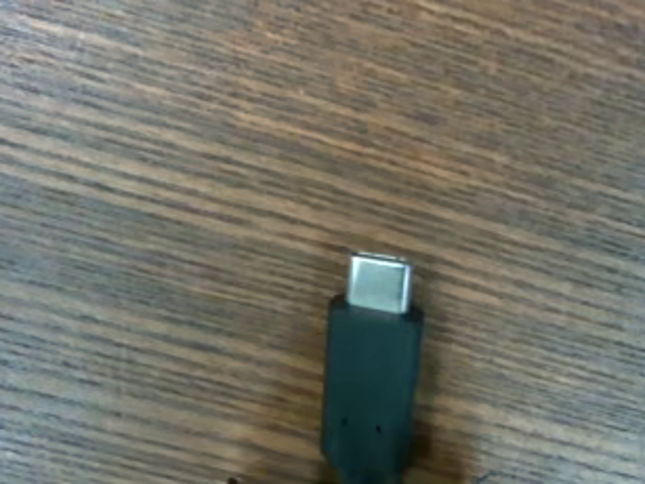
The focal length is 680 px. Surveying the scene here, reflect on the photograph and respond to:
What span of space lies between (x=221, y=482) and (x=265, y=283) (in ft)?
0.104

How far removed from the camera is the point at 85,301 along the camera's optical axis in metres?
0.093

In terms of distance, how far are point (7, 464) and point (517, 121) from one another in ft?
0.282

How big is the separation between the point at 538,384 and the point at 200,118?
0.058 m

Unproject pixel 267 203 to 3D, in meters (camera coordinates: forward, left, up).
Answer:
(0.089, 0.007, 0.005)

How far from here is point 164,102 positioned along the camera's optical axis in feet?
0.282

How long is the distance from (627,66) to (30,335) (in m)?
0.085

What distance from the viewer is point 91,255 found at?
0.299ft

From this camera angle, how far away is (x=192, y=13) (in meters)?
0.083

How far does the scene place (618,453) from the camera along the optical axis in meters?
0.096

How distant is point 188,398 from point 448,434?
0.037 meters

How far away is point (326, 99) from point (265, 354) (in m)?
0.035

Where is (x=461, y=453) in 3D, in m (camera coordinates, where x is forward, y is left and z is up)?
(0.097, -0.020, -0.031)

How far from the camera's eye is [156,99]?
0.086 metres

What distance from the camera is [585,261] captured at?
0.292 feet

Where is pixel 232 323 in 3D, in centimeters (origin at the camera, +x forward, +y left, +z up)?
(9.3, 1.2, -1.1)

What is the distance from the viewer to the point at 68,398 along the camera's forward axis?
9.7 centimetres

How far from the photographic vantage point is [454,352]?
9.3 centimetres
